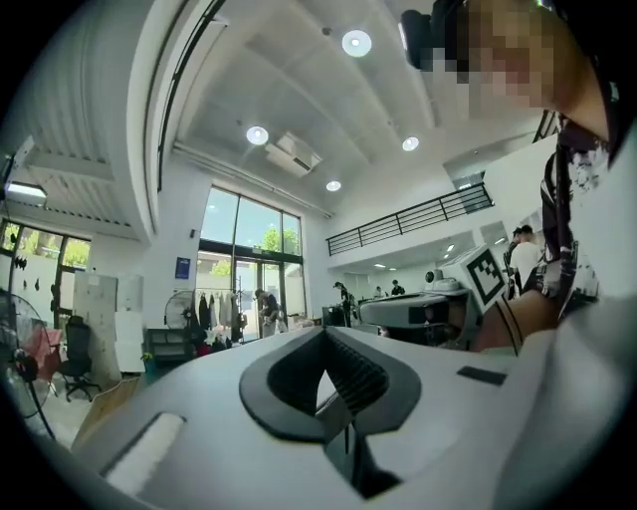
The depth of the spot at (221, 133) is 304 centimeters.
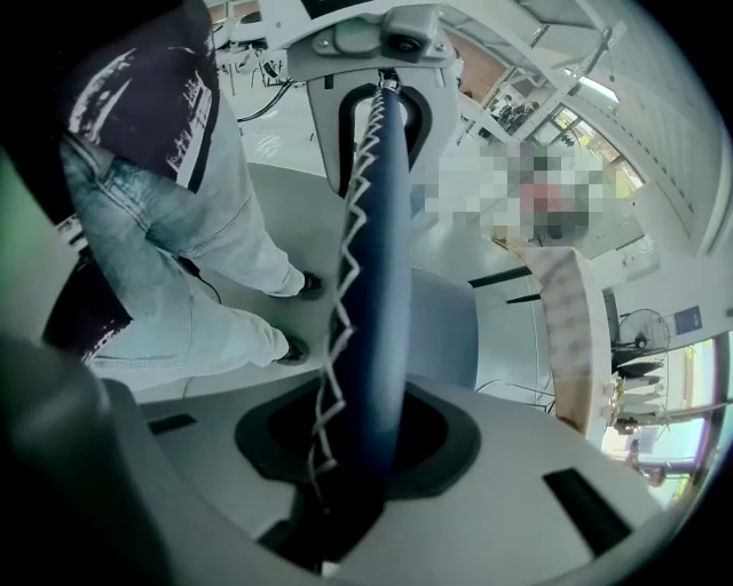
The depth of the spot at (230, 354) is 35 centimeters.
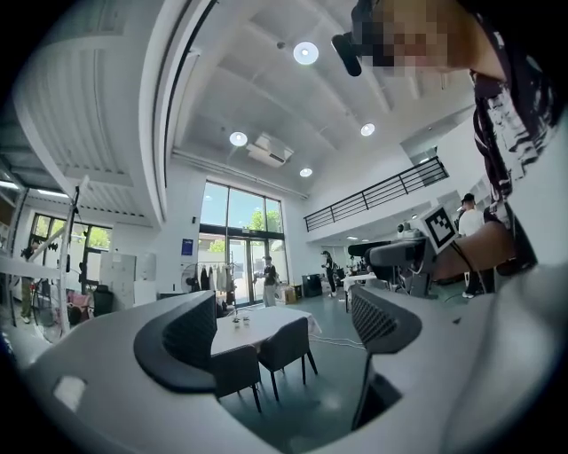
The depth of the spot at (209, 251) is 380 centimeters.
